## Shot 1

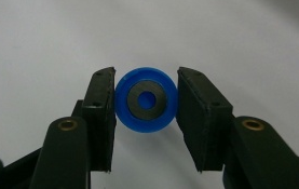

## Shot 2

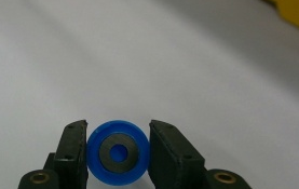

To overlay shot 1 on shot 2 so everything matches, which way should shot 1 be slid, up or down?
down
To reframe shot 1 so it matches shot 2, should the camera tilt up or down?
up
